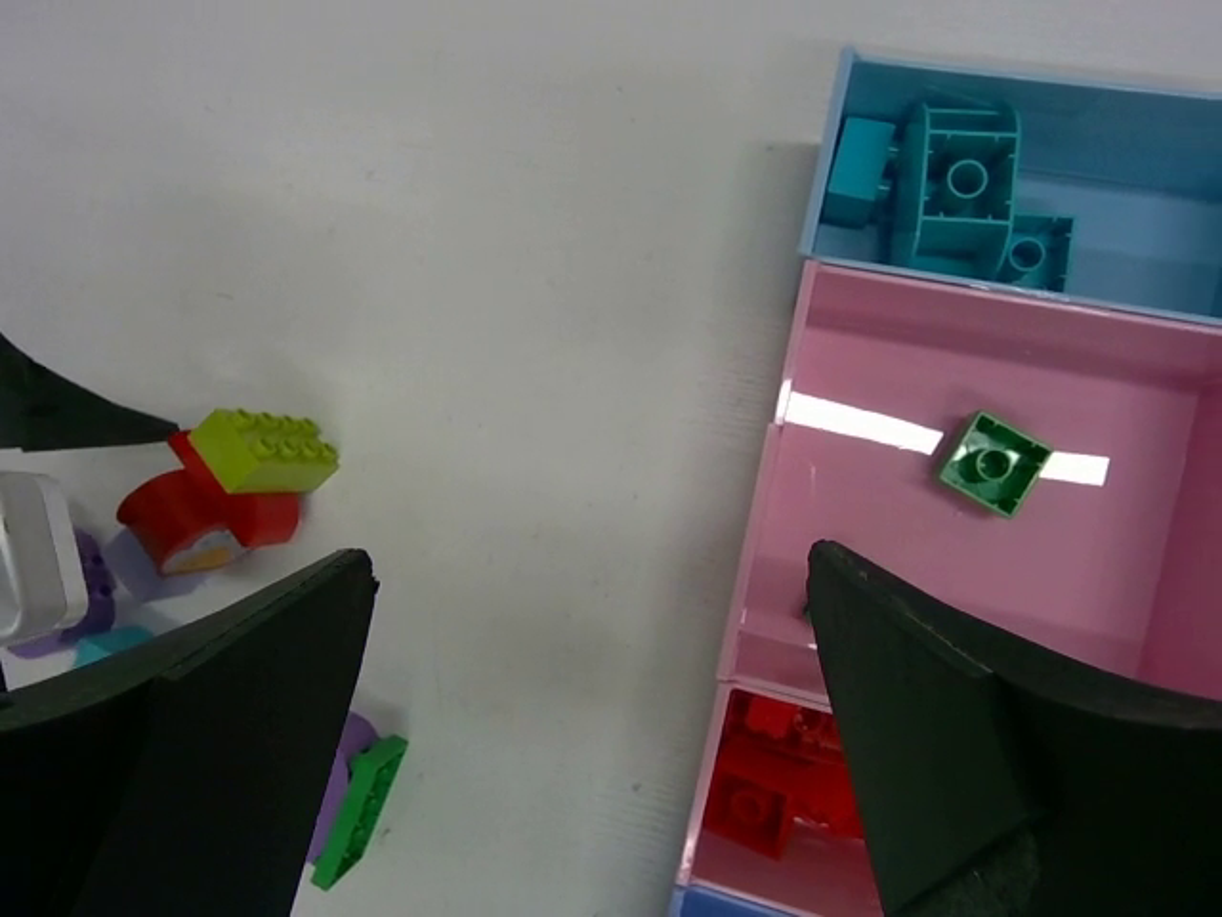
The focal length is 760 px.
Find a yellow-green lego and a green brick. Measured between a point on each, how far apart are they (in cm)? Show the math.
Yellow-green lego: at (260, 453), depth ≈ 31.5 cm
Green brick: at (995, 463), depth ≈ 29.7 cm
Gap in the image plane ≈ 30.0 cm
Depth gap = 31.5 − 29.7 = 1.8 cm
Total distance = √(gap in the image plane² + depth gap²) = √(30.0² + 1.8²) = 30.1 cm
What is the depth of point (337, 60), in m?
0.38
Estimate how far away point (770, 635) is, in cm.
32.8
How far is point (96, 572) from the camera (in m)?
0.39
